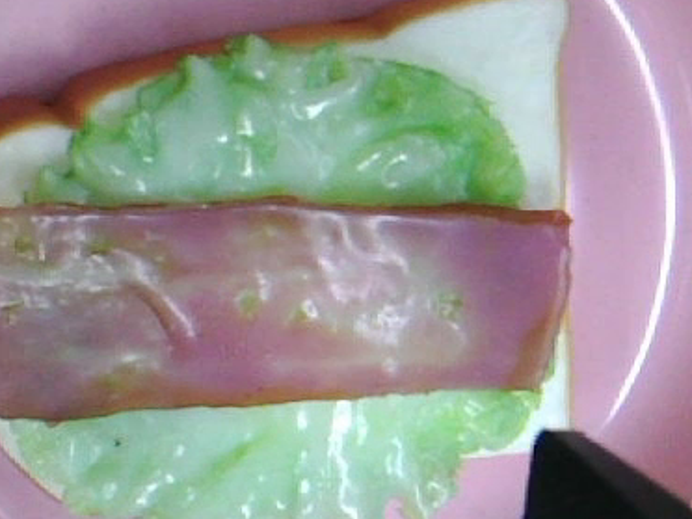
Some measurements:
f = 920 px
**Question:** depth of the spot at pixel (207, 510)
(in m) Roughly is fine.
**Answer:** 0.20

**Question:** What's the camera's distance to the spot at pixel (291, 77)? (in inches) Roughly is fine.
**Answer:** 7

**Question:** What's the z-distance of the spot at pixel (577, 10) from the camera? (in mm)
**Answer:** 194

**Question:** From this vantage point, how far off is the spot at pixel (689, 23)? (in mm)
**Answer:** 195

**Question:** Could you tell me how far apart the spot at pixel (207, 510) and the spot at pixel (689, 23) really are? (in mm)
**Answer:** 142

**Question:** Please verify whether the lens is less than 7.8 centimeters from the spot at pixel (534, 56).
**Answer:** no

